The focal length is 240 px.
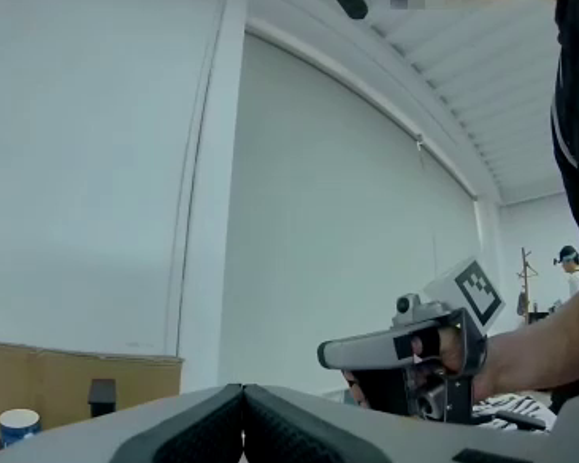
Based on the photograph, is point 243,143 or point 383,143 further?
point 383,143

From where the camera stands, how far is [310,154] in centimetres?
122.2

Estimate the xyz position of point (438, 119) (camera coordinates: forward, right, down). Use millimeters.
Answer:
(2297, 1554, -1164)

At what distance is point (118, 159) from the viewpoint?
483 mm

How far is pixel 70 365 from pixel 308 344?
848mm

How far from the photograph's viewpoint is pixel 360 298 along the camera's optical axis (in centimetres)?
120.7

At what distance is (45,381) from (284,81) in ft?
5.210

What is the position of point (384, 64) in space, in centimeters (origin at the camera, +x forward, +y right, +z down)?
(174.7, 79.4, -133.2)

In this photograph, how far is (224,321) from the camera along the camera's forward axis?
748 mm

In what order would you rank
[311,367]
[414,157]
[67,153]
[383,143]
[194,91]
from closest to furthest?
[67,153]
[194,91]
[311,367]
[383,143]
[414,157]

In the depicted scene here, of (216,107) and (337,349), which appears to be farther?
(216,107)

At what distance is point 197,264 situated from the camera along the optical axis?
1.699ft

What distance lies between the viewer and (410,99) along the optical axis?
2.017 m

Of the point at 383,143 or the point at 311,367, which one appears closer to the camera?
the point at 311,367

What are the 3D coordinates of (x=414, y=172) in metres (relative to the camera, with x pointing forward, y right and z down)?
(2.046, 1.092, -0.528)

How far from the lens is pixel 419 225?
1844mm

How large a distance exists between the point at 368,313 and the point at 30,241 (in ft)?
4.545

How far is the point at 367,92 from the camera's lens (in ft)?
5.937

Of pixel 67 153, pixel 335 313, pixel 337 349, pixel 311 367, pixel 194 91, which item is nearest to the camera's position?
pixel 337 349

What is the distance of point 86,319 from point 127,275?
0.132 meters

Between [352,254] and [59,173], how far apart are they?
122.3 cm

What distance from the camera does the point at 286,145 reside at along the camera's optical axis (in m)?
1.134

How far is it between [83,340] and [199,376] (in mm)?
269
